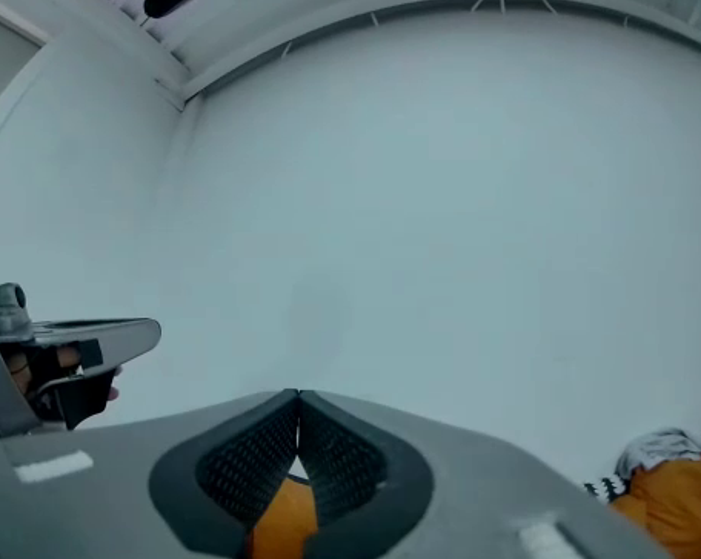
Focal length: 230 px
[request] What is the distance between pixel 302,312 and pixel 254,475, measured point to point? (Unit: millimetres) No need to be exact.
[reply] 585 mm
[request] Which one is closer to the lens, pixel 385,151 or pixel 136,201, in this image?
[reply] pixel 385,151
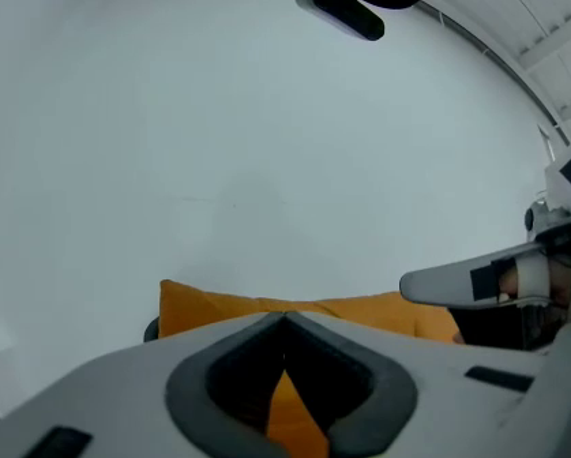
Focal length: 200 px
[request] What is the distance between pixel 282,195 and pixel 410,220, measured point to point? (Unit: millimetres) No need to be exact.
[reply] 428 mm
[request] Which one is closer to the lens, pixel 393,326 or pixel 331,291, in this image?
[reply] pixel 393,326
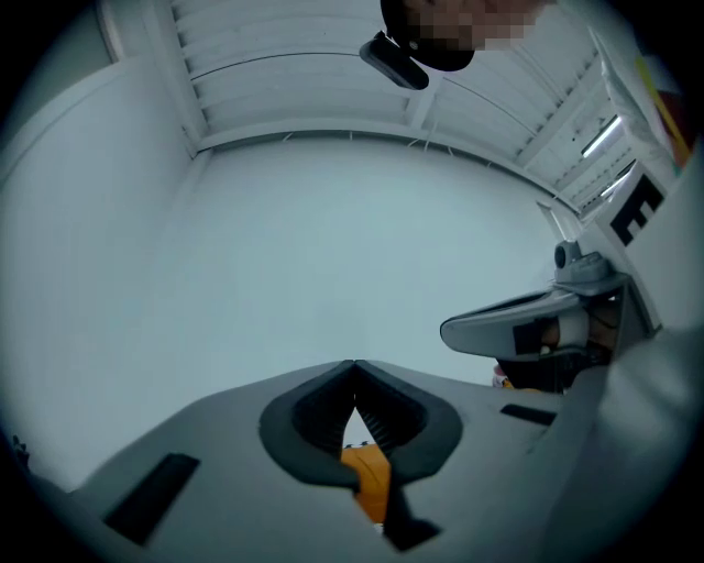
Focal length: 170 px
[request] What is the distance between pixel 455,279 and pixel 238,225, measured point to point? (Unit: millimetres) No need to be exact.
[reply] 1194 mm
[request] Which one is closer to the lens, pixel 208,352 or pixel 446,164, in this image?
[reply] pixel 208,352
